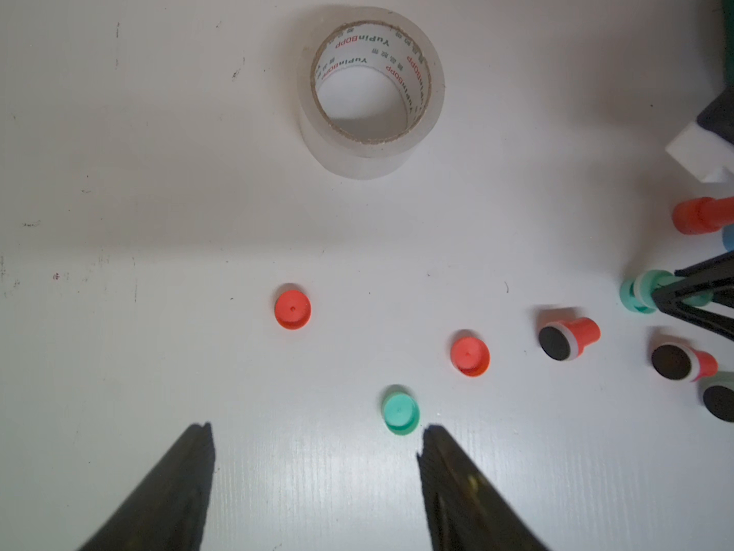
Comparing the green cap at pixel x=400, y=411 with the bare red stamp, the object closer to the gripper's fingertips is the green cap.
From the camera's view, relative to the bare red stamp, the red cap at pixel x=292, y=309 is on the left.
The vertical direction in the picture that takes the red cap at pixel x=292, y=309 to the green cap at pixel x=400, y=411 is down.
